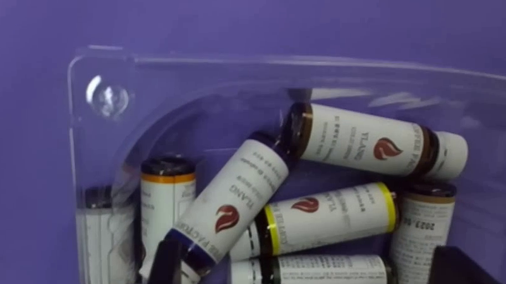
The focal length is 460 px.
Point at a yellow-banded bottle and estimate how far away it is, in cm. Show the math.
Position in the image: (329, 218)
Opposite edges: (306, 195), (317, 247)
Apparent size = sqrt((317 - 306)^2 + (247 - 195)^2) = 53 px
Real size ≈ 2.3 cm
Depth = focal length * real size / apparent size = 460 * 2.3 / 53 = 20.0 cm
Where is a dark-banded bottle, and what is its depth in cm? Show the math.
Position in the image: (329, 281)
Opposite edges: (228, 280), (394, 280)
Apparent size = 394 - 228 = 166 px
Real size ≈ 7.7 cm
Depth = focal length * real size / apparent size = 460 * 7.7 / 166 = 21.3 cm
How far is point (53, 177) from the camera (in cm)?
20.8
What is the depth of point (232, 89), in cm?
20.3
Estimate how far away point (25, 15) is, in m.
0.19
